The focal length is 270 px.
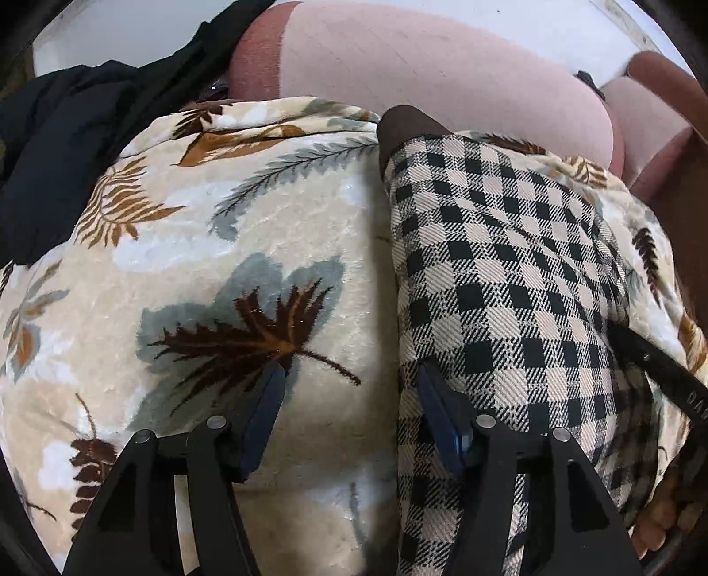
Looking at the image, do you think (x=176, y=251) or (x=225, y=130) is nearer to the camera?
(x=176, y=251)

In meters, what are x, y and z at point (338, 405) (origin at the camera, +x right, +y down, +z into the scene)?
(-0.008, 0.059, 0.141)

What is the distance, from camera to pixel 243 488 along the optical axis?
4.23 inches

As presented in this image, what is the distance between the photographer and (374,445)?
0.426ft

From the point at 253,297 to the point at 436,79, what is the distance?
37.6 cm

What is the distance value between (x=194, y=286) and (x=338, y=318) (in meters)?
0.10

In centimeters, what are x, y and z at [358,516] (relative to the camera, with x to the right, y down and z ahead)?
(0.3, 11.3, 10.7)

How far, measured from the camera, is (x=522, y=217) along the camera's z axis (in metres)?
0.15

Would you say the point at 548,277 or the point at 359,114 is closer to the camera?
the point at 548,277

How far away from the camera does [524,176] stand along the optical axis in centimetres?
16.0

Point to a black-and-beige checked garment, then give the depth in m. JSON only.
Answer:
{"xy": [500, 284], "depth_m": 0.114}

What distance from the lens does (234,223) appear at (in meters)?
0.20

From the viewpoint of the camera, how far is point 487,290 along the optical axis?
0.371 feet

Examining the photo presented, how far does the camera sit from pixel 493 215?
149 millimetres

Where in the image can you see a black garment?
(67, 133)

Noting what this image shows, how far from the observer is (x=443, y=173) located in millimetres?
164

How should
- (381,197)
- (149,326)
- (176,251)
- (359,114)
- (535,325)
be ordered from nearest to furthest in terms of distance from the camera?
(535,325)
(149,326)
(176,251)
(381,197)
(359,114)

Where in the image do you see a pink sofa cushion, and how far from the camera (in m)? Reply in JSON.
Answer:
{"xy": [443, 75], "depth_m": 0.278}

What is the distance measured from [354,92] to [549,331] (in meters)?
0.37

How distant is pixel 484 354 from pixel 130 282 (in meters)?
0.24
